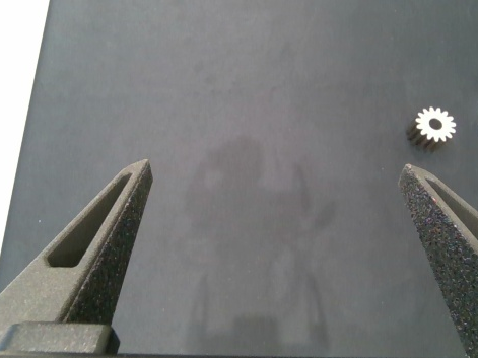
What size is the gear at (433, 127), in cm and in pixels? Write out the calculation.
Physical size ≈ 4.6 cm
Edge pixels: (420, 146), (445, 110)
Size in pixels = √((445 - 420)² + (146 - 110)²) = 44 px
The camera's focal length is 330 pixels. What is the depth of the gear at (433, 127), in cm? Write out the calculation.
Distance from the camera = focal length · physical size / size in pixels = 330 · 4.6 / 44 = 34.5 cm
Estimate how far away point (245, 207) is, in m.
0.355
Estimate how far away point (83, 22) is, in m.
0.441
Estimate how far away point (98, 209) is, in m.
0.095
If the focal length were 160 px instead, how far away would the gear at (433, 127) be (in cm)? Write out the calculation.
Distance from the camera = focal length · physical size / size in pixels = 160 · 4.6 / 44 = 16.7 cm
